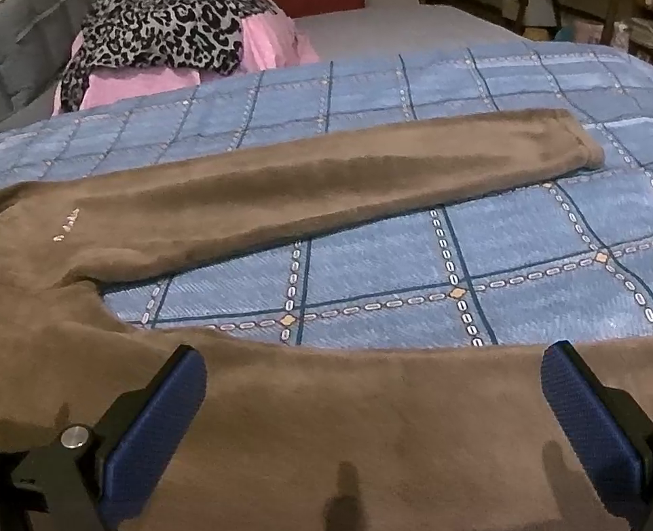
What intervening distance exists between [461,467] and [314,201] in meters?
0.30

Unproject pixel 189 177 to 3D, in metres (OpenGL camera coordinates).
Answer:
(-0.178, 0.109, -0.509)

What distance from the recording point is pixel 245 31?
1.04m

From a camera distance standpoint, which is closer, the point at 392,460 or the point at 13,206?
the point at 392,460

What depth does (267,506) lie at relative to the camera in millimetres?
193

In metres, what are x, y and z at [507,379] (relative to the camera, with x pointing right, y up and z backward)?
(0.103, -0.068, -0.219)

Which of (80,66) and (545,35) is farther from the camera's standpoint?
(545,35)

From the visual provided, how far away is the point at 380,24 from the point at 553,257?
211.0 cm

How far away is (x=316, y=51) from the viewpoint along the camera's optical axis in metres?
1.65

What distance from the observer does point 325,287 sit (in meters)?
0.34

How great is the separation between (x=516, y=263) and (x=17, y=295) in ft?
1.60

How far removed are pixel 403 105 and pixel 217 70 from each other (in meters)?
0.69

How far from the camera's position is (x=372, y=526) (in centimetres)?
17.9

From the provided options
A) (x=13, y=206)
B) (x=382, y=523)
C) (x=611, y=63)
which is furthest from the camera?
(x=611, y=63)

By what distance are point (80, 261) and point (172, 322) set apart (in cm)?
14.2

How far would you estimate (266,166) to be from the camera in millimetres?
493

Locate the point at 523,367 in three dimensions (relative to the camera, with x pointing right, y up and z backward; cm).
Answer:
(11.4, -6.2, -22.2)

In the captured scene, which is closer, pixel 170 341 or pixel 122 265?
pixel 170 341

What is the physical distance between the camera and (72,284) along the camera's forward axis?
14.30 inches

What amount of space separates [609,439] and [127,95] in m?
1.29

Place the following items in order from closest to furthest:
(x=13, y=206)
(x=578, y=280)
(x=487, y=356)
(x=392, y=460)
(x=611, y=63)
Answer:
(x=392, y=460) < (x=487, y=356) < (x=578, y=280) < (x=13, y=206) < (x=611, y=63)

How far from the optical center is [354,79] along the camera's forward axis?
68.0 centimetres

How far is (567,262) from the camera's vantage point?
304 mm
